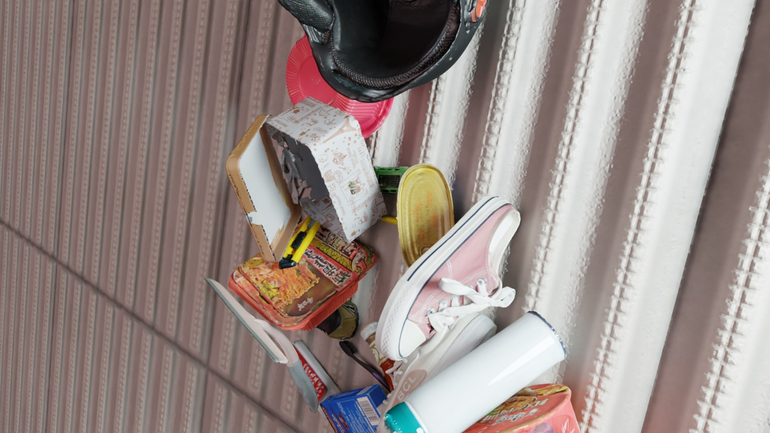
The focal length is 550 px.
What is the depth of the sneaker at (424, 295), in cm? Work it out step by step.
Edge pixels: (379, 349), (520, 215)
Actual size across the line of sight ≈ 22.8 cm
Size in the image = √((520 - 379)² + (349 - 215)²) = 195 px
Depth = focal length × actual size / size in the image = 550 × 22.8 / 195 = 64.3 cm
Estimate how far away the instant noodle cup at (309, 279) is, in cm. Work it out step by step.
Edge pixels: (272, 323), (356, 240)
Actual size across the line of sight ≈ 18.0 cm
Size in the image = √((356 - 272)² + (323 - 240)²) = 118 px
Depth = focal length × actual size / size in the image = 550 × 18.0 / 118 = 83.9 cm
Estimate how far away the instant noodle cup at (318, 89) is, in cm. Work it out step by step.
Edge pixels: (287, 59), (381, 126)
Actual size across the line of sight ≈ 17.0 cm
Size in the image = √((381 - 287)² + (126 - 59)²) = 115 px
Depth = focal length × actual size / size in the image = 550 × 17.0 / 115 = 81.3 cm
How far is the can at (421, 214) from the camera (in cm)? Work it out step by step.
Edge pixels: (411, 166), (422, 254)
Actual size across the line of sight ≈ 11.9 cm
Size in the image = √((422 - 411)² + (254 - 166)²) = 89 px
Depth = focal length × actual size / size in the image = 550 × 11.9 / 89 = 73.5 cm
